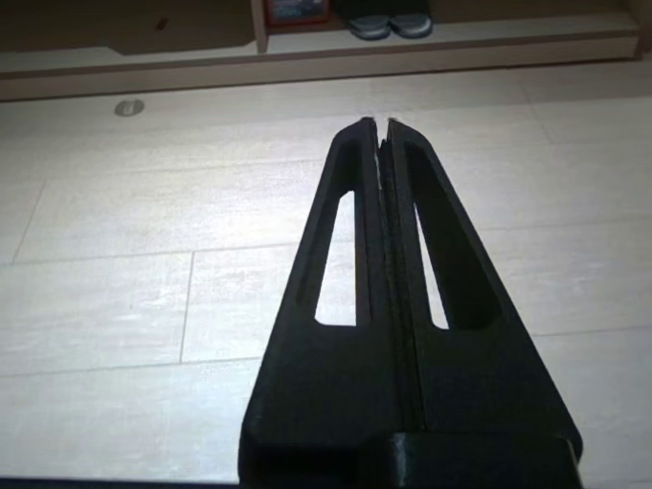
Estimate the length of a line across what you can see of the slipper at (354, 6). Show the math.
Real size ≈ 11.0 cm
Edges: (335, 11), (385, 0)
Apparent size = √((385 - 335)² + (11 - 0)²) = 51 px
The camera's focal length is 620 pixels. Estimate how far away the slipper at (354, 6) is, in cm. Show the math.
Depth = focal length × real size / apparent size = 620 × 11.0 / 51 = 133.7 cm
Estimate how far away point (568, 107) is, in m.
1.23
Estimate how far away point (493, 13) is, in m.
1.35
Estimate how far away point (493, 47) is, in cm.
129.1
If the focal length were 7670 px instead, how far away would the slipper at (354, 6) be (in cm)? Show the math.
Depth = focal length × real size / apparent size = 7670 × 11.0 / 51 = 1654.3 cm
